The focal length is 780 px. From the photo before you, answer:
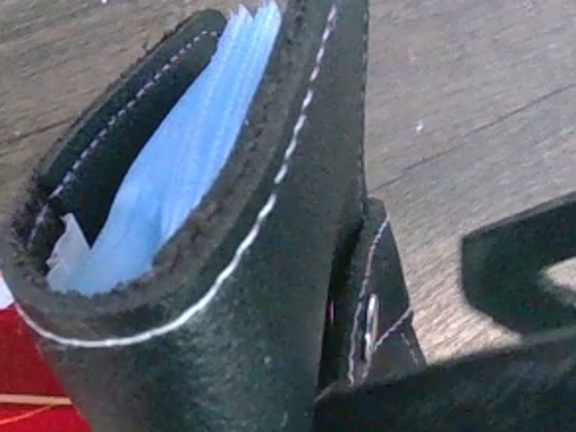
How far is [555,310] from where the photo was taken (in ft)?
0.47

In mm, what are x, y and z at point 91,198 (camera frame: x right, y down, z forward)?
(-20, -2, 77)

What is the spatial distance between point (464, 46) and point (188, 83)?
137 mm

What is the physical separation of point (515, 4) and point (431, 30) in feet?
0.10

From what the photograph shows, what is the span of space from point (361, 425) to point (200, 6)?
12.3 cm

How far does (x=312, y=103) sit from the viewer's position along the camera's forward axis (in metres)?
0.07

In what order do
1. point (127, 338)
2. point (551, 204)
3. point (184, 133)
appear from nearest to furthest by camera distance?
1. point (127, 338)
2. point (184, 133)
3. point (551, 204)

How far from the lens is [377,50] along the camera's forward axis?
20.1cm

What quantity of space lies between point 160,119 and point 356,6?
0.080 feet

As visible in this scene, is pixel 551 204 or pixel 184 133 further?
pixel 551 204

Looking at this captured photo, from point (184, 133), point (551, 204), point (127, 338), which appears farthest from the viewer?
point (551, 204)

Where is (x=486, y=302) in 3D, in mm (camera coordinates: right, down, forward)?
(37, 17, 147)

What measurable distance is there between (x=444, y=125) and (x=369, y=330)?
4.52 inches

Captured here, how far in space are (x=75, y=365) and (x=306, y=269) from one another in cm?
2.4

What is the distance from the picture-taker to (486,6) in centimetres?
22.1

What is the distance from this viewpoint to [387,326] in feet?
0.38

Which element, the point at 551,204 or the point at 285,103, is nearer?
the point at 285,103

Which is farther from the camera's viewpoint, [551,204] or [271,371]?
[551,204]

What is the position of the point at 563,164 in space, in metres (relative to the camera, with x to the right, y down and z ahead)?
(0.076, -0.014, 0.223)

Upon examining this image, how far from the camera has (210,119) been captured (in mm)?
87

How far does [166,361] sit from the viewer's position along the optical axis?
5.2 centimetres

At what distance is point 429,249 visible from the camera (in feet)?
0.64

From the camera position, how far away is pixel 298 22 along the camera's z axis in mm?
69
